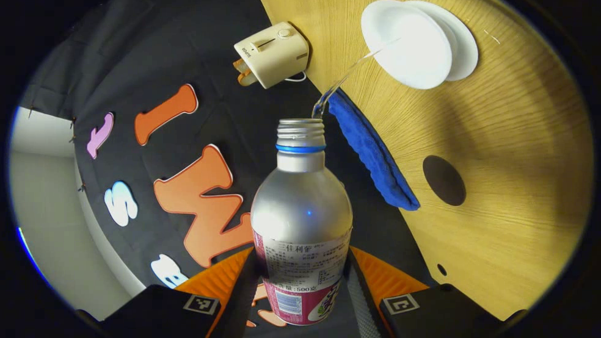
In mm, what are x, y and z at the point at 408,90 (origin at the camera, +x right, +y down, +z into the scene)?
(130, -107, 191)

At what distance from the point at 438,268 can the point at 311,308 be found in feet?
1.73

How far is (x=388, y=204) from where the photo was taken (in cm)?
49.1

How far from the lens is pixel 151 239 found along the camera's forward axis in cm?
50.0

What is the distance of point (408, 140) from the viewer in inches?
10.38

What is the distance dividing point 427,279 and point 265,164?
26.84 inches

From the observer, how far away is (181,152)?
0.52 metres

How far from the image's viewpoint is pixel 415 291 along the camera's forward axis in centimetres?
6.4

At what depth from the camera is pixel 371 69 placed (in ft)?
0.76

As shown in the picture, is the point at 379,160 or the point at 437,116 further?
the point at 379,160

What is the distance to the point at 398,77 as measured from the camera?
118 mm

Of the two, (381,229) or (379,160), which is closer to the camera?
(379,160)

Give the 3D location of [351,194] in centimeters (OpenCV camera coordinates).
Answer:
(13.4, 7.5, 49.7)

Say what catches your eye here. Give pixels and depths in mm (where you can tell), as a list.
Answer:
- open white teacup (405, 43): 92 mm
- silver water bottle (301, 222)
- dark round coaster (444, 180): 220 mm

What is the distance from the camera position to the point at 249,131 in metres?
0.53

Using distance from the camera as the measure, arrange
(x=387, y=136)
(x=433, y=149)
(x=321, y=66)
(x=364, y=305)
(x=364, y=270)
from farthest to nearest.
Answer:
(x=321, y=66)
(x=387, y=136)
(x=433, y=149)
(x=364, y=270)
(x=364, y=305)

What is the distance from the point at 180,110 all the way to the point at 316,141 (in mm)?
628

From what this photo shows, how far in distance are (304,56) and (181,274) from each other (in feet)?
2.74
